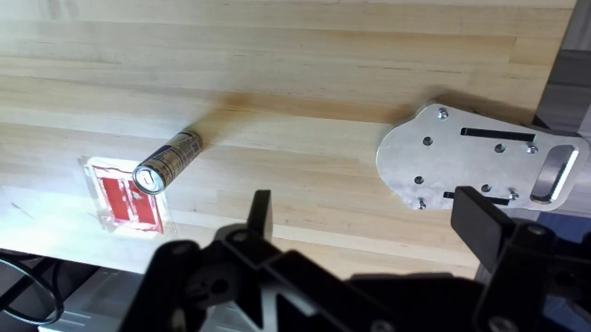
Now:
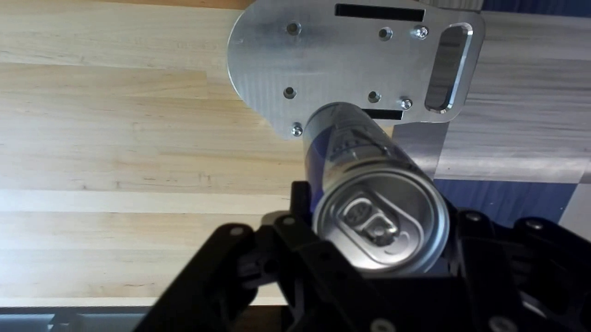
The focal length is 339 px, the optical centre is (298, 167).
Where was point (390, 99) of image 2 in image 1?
[500, 191]
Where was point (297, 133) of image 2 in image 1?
[421, 208]
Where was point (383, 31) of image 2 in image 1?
[498, 146]
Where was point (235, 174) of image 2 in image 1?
[367, 225]
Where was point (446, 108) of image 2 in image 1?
[548, 201]
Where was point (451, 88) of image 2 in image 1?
[555, 188]
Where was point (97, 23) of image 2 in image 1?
[294, 128]
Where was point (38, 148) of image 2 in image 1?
[242, 194]
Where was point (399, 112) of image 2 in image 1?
[506, 200]
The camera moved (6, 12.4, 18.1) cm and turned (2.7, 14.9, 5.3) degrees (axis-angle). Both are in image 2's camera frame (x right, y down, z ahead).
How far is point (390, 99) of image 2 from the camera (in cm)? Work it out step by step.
In image 1: (500, 191)
Lens distortion: small
With the camera's turn undone = (500, 191) rotated by (-2.7, -14.9, -5.3) degrees = (397, 191)
Disparity in y = 191 - 99 = 92 px
Pixels from centre = 191 - 167 = 24 px
Depth = (focal length × move down - pixels from centre × move ahead) / disparity = (339 × 12.4 - 24 × 18.1) / 92 = (4203.6 - 434.4) / 92 = 3769.2 / 92 = 41.0 cm
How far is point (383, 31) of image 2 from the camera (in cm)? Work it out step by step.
In image 1: (498, 146)
Lens distortion: small
With the camera's turn undone = (498, 146) rotated by (-2.7, -14.9, -5.3) degrees = (391, 151)
Disparity in y = 151 - 31 = 120 px
Pixels from centre = 151 - 167 = -16 px
Depth = (focal length × move down - pixels from centre × move ahead) / disparity = (339 × 12.4 - (-16) × 18.1) / 120 = (4203.6 - (-289.6)) / 120 = 4493.2 / 120 = 37.4 cm
